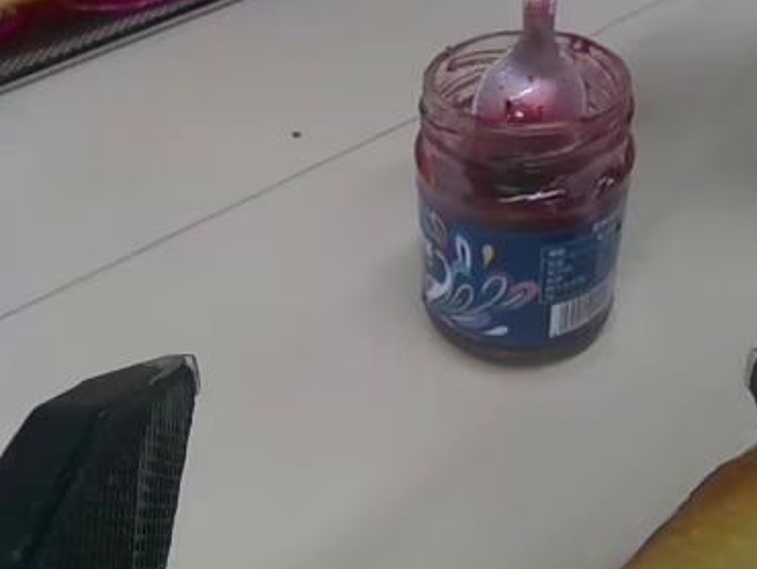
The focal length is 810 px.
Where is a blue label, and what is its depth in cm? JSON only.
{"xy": [520, 289], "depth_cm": 21.1}
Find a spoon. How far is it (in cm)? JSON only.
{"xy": [535, 80], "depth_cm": 19.6}
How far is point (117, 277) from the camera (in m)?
0.27
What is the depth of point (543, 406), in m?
0.22
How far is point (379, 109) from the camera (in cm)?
34.1
